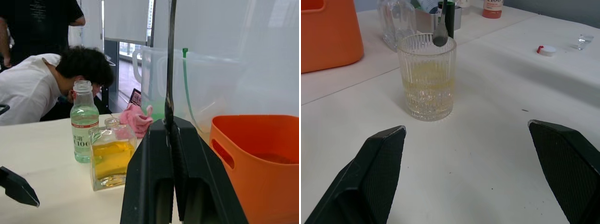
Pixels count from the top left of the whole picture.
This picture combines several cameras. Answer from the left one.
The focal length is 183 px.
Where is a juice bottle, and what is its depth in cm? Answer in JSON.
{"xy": [83, 122], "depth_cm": 42.0}
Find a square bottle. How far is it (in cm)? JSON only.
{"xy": [111, 153], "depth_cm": 36.7}
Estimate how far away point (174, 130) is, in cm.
7.9
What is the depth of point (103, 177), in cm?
37.2
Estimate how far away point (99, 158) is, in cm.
35.8
